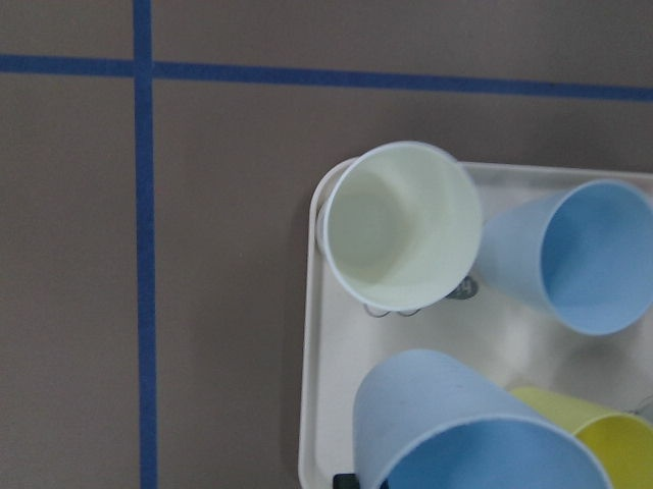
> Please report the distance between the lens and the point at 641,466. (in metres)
approx. 0.262 m
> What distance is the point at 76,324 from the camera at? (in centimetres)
approx. 27.2 cm
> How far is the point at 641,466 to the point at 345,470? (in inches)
approx. 6.6 in
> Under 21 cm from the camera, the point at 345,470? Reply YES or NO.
NO
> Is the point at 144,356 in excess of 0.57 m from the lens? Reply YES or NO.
NO
